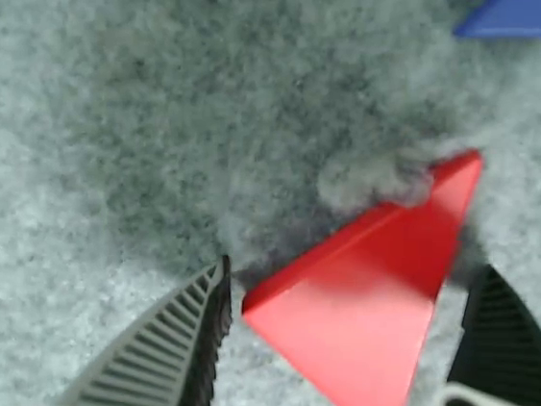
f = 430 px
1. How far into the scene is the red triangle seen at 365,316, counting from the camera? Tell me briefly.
Looking through the camera, the red triangle seen at 365,316 is about 0.124 metres away.
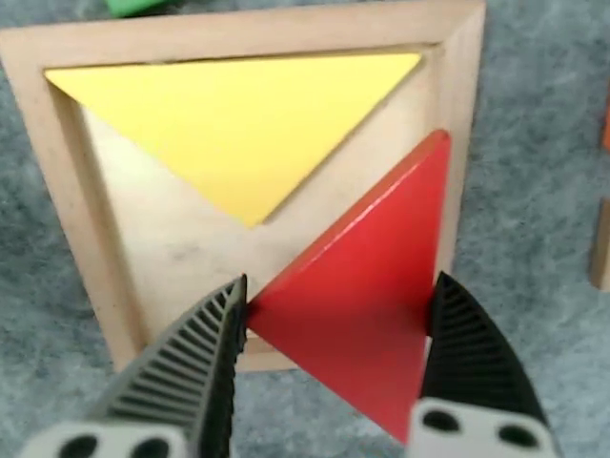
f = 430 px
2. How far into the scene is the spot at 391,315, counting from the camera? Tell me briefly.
Looking through the camera, the spot at 391,315 is about 0.121 metres away.
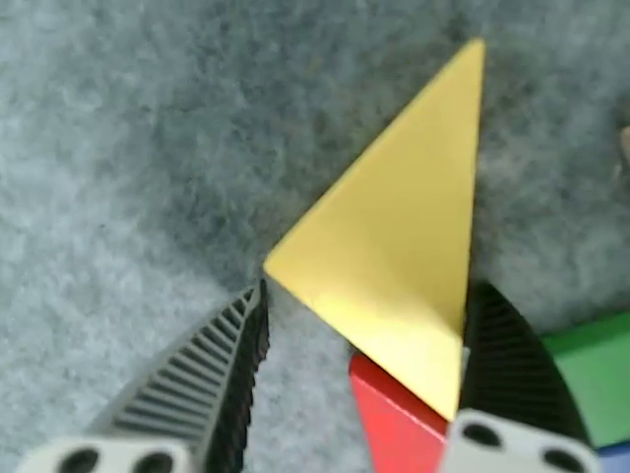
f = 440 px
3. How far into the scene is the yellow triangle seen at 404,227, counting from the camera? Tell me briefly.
Looking through the camera, the yellow triangle seen at 404,227 is about 0.110 metres away.
